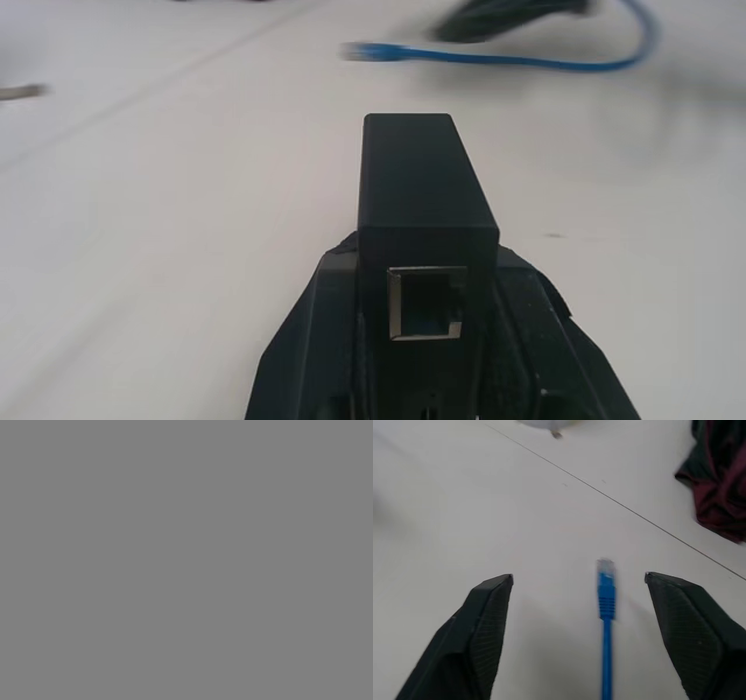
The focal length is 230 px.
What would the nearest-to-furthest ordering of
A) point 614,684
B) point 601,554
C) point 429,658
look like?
point 429,658, point 614,684, point 601,554

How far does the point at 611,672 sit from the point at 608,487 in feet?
0.573

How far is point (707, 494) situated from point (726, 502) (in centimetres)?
2.2

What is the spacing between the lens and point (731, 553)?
192 millimetres

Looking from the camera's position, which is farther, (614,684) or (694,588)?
(614,684)

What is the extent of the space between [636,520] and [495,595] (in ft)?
0.554

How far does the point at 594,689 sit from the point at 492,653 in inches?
3.09

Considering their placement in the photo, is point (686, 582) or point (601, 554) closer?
point (686, 582)

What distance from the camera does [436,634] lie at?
6.1 cm

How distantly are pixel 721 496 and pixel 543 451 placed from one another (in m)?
0.184

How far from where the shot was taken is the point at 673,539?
0.200 meters

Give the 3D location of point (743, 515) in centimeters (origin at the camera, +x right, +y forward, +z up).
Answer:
(14.9, 18.1, 3.5)

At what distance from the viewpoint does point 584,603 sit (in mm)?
152

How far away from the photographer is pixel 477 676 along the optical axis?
0.061 meters

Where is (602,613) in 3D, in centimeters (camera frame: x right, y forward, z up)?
(3.0, 15.1, -3.5)

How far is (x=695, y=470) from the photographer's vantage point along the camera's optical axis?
0.224 meters

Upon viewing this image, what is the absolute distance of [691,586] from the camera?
0.075m

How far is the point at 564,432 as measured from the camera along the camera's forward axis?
0.286 metres

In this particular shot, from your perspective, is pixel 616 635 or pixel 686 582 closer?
pixel 686 582

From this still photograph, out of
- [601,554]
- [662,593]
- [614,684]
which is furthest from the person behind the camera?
[601,554]

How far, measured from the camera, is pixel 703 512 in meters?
0.207

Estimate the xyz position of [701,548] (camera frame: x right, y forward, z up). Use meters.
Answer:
(0.124, 0.194, 0.010)

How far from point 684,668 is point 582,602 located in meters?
0.085
